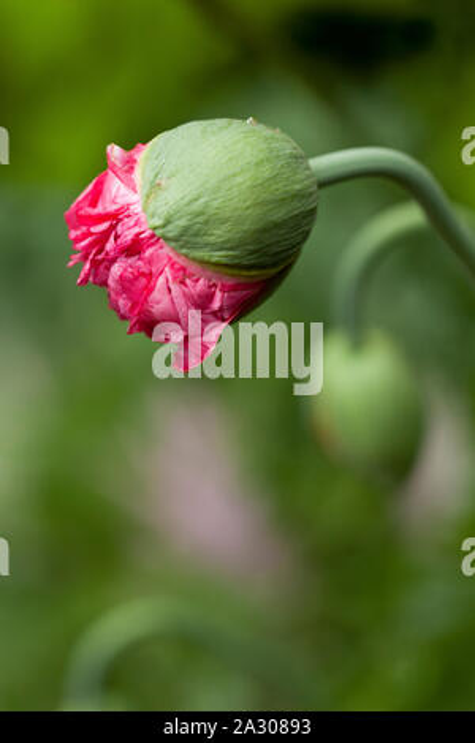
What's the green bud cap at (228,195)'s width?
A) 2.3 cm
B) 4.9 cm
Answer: A)
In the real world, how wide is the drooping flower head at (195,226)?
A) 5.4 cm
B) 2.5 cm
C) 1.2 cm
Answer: B)
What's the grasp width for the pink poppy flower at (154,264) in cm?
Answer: 2.5 cm
